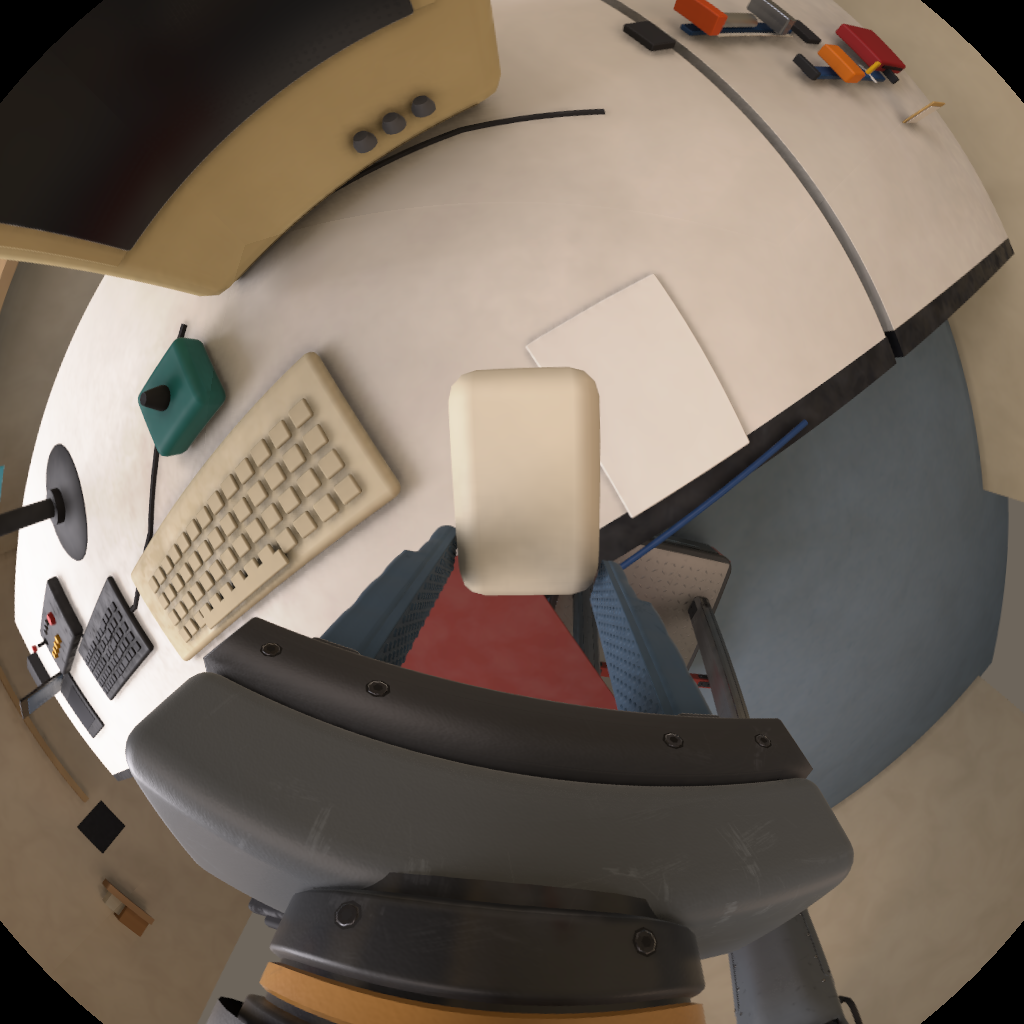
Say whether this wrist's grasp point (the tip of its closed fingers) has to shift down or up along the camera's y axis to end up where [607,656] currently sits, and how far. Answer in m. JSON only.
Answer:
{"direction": "down", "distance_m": 0.031}

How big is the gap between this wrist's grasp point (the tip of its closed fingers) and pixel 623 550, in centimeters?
34.2

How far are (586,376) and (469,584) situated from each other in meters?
0.111

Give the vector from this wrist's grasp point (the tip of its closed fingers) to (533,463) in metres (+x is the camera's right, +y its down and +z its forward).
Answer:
(0.002, -0.049, -0.037)

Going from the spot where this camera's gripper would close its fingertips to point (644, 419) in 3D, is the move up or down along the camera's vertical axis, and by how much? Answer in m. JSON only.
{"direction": "up", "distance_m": 0.144}

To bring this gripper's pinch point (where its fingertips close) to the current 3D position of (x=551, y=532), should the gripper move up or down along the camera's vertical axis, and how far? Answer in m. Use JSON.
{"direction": "up", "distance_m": 0.019}

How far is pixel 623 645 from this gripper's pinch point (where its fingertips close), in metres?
0.081

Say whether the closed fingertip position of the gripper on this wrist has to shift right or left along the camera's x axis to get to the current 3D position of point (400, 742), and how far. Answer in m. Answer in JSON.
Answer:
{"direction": "left", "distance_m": 0.026}

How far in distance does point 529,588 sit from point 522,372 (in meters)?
0.099

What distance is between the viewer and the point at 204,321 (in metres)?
0.467

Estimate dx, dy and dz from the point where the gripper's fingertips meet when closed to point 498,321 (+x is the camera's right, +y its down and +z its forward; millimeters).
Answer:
(-25, -266, 249)

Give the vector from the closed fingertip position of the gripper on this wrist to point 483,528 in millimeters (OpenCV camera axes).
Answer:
(-21, -20, -29)

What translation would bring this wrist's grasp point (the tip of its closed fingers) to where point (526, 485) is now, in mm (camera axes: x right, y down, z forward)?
(-1, -39, -35)

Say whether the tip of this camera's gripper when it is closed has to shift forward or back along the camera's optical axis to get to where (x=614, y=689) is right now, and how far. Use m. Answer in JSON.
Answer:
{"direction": "back", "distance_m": 0.075}

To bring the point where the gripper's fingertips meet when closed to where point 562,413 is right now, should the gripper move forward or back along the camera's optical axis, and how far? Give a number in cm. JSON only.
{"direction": "back", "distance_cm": 4.3}

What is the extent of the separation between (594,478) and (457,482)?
0.062m

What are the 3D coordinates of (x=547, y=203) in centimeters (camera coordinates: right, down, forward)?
(4.7, -40.7, 40.9)

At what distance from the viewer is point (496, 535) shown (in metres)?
0.178

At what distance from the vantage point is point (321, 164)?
0.293 m

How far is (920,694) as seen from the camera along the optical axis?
140.4 cm
